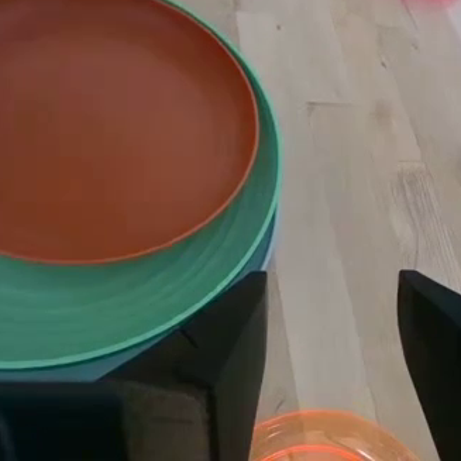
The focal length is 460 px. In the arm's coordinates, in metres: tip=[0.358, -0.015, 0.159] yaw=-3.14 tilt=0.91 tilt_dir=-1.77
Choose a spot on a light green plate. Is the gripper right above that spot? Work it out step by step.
Light green plate: at (116, 299)
Going straight down, the gripper lands at: (229, 391)
Error right in the image: about -0.063 m
Error up in the image: about 0.034 m
Image right, in the arm's axes = (cos(yaw), sin(yaw)) = (cos(-3.14), sin(-3.14)) = (-1.000, -0.002)
Image up, in the arm's axes = (-sin(yaw), cos(yaw)) = (0.002, -1.000)
Move = error right * image right + error up * image up = -0.063 * (-1.000, -0.002) + 0.034 * (0.002, -1.000) = (0.063, -0.034) m
Target = tip + move = (0.358, -0.015) + (0.063, -0.034) = (0.421, -0.049) m
Length of the move = sqrt(0.063^2 + (-0.034)^2) = 0.072 m
Lined up (within 0.02 m)? 0.072 >= 0.02, so no
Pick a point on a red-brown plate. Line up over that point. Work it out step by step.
Red-brown plate: at (65, 114)
Going straight down, the gripper lands at: (229, 391)
Error right in the image: about -0.107 m
Error up in the image: about 0.132 m
Image right, in the arm's axes = (cos(yaw), sin(yaw)) = (cos(-3.14), sin(-3.14)) = (-1.000, -0.002)
Image up, in the arm's axes = (-sin(yaw), cos(yaw)) = (0.002, -1.000)
Move = error right * image right + error up * image up = -0.107 * (-1.000, -0.002) + 0.132 * (0.002, -1.000) = (0.107, -0.132) m
Target = tip + move = (0.358, -0.015) + (0.107, -0.132) = (0.465, -0.147) m
Length of the move = sqrt(0.107^2 + (-0.132)^2) = 0.170 m
Already lined up (within 0.02 m)? 0.170 >= 0.02, so no
